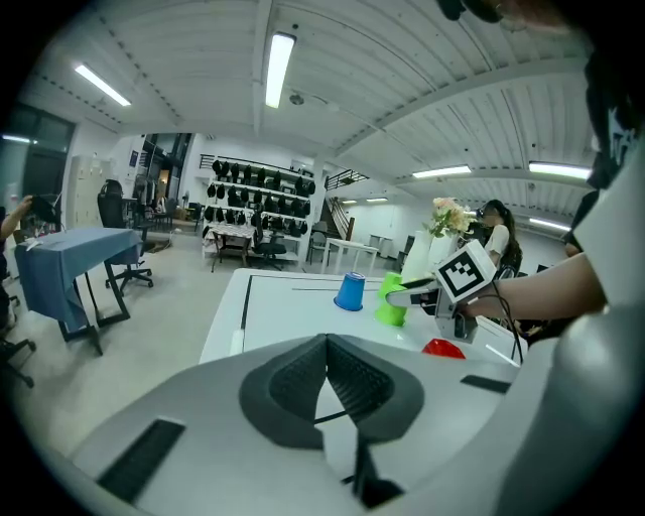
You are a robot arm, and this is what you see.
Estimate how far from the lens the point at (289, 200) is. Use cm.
288.7 centimeters.
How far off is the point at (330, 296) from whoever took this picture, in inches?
15.2 inches.
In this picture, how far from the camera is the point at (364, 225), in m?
5.226 meters.
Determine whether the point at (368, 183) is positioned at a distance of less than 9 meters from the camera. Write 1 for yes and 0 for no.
1
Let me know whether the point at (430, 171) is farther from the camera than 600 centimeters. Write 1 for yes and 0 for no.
0
